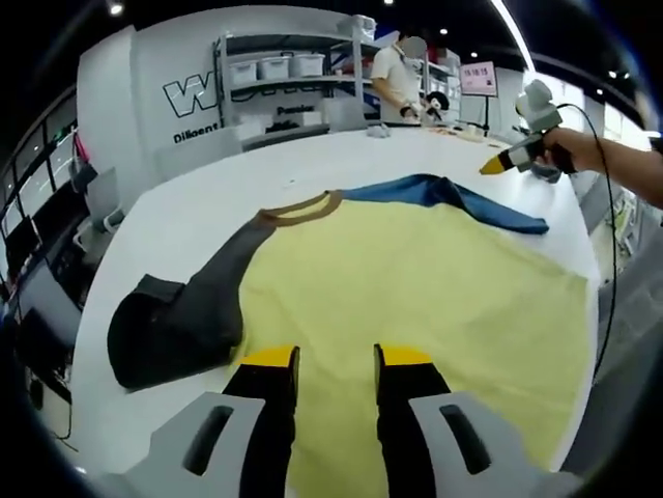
Between the surface at (x=211, y=185) and the surface at (x=522, y=256), the one closer to the camera is the surface at (x=522, y=256).
distance from the surface at (x=211, y=185) to the surface at (x=293, y=354) is roughly 56.0 cm
Looking at the surface at (x=362, y=110) and the surface at (x=505, y=264), the camera sits closer to the surface at (x=505, y=264).
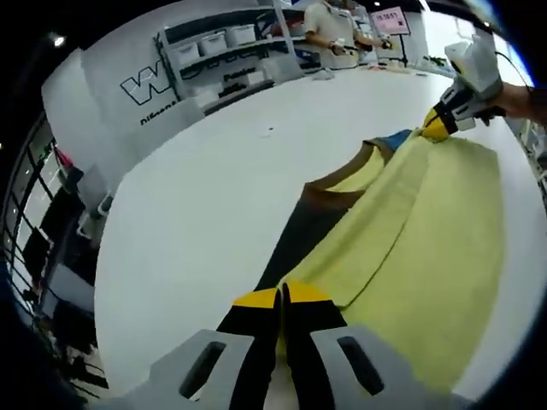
Between the surface at (x=397, y=241) and the surface at (x=176, y=235), the one closer to the camera is the surface at (x=397, y=241).
distance from the surface at (x=176, y=235) to the surface at (x=309, y=268) is roughly 17.1 cm
Looking at the surface at (x=407, y=114) and the surface at (x=309, y=268), the camera sits closer to the surface at (x=309, y=268).
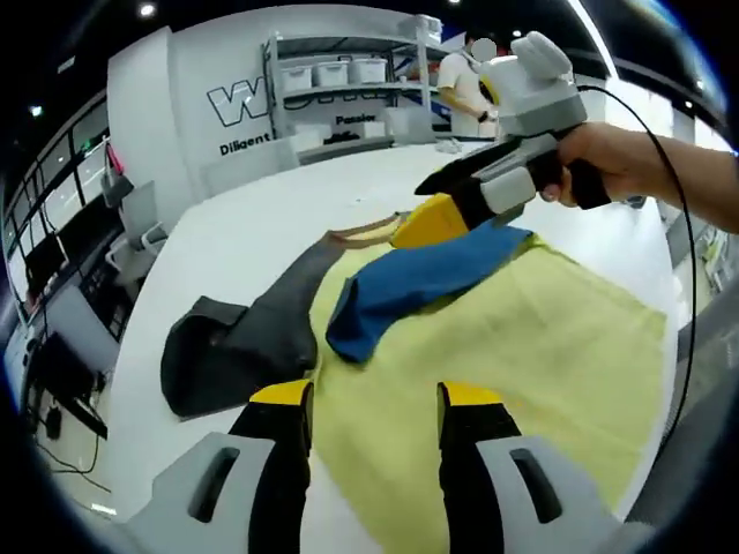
Between the surface at (x=375, y=461) and the surface at (x=204, y=149), the one closer to the camera is the surface at (x=375, y=461).
distance from the surface at (x=505, y=124) to the surface at (x=204, y=149) is roughly 259.3 cm
Looking at the surface at (x=438, y=114) and the surface at (x=505, y=124), the camera sits closer to the surface at (x=505, y=124).
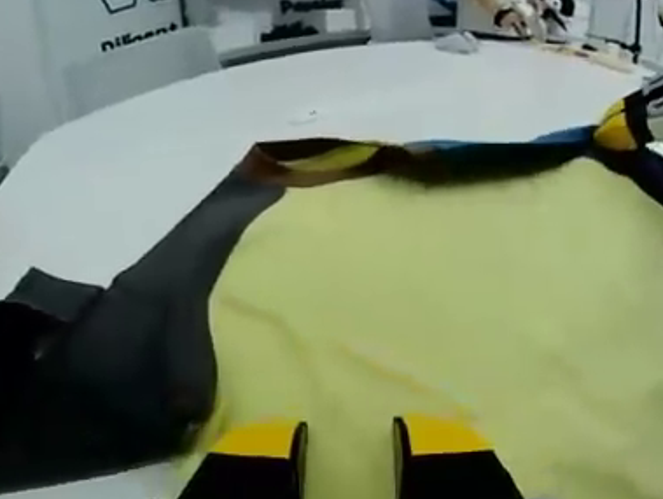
Between the surface at (x=632, y=142) and the surface at (x=529, y=415), the one closer to the camera is the surface at (x=529, y=415).
distance from the surface at (x=529, y=415) to the surface at (x=422, y=161) is roughly 19.6 cm
Looking at the surface at (x=632, y=417) and the surface at (x=508, y=314), the camera sits closer to the surface at (x=632, y=417).
